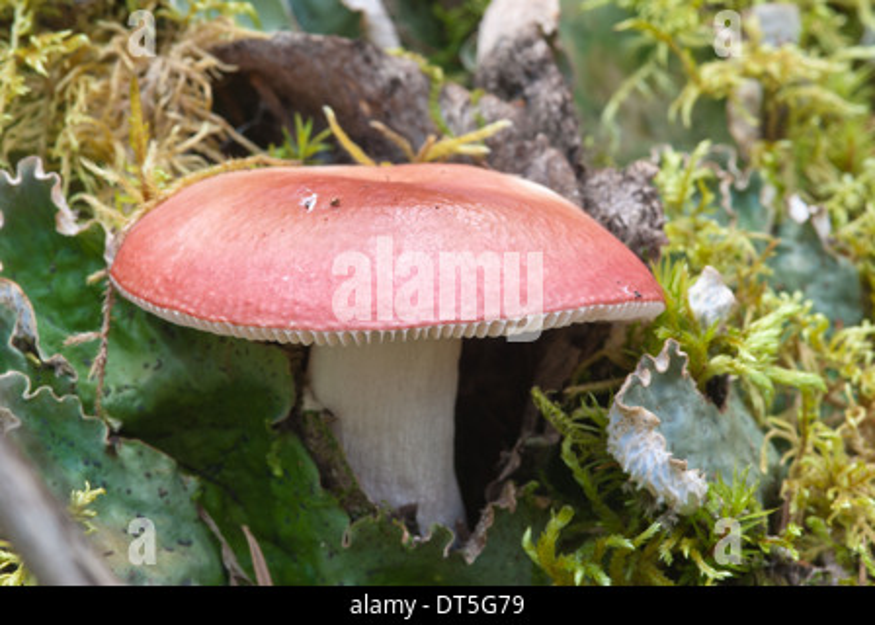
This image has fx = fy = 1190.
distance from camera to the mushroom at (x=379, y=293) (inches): 5.2
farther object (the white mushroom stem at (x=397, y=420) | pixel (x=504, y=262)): white mushroom stem at (x=397, y=420)
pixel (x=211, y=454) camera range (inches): 6.6
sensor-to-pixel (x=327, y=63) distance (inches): 7.6
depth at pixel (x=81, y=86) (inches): 7.4
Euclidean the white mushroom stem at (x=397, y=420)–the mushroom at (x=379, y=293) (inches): 1.5
